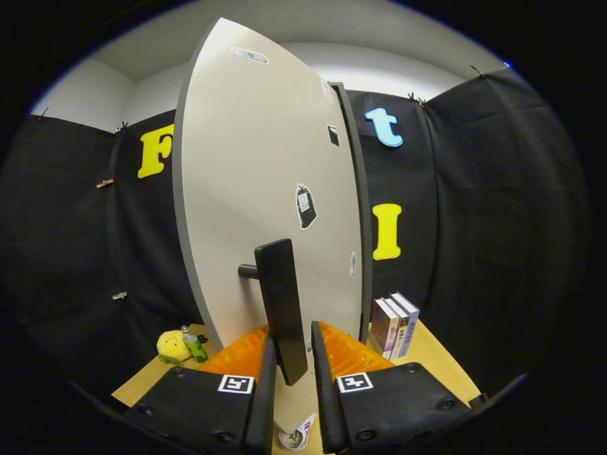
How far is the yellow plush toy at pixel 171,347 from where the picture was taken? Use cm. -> Roughly 50.2 centimeters from the viewpoint.
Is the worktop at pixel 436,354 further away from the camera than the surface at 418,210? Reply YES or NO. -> NO
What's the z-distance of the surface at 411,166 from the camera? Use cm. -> That's 85.8 centimeters.
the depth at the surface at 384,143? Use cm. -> About 84.0 centimeters.
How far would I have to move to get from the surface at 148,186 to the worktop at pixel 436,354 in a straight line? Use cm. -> Looks like 135.5 centimeters.
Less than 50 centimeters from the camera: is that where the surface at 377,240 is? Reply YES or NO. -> NO
